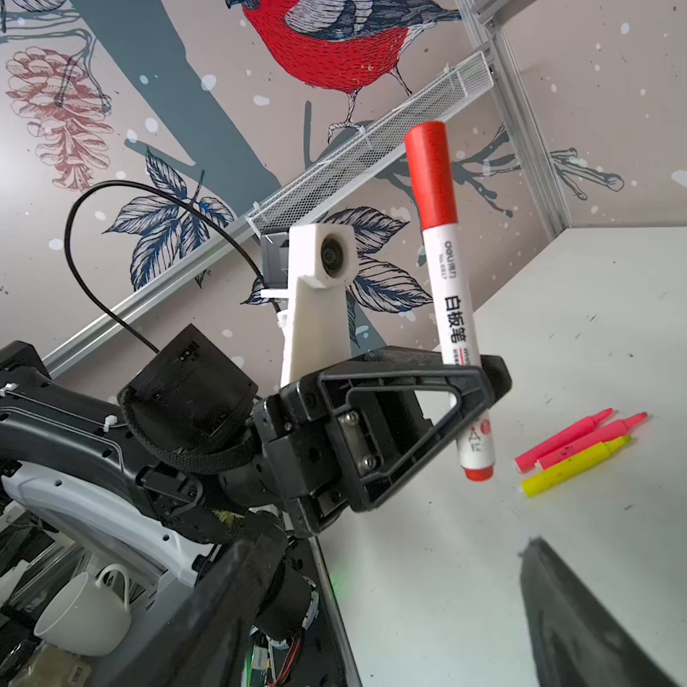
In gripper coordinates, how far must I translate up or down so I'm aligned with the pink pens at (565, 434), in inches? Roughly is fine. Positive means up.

-8

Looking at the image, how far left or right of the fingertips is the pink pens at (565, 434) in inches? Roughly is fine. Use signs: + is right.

8

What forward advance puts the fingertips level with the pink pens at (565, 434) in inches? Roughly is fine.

11

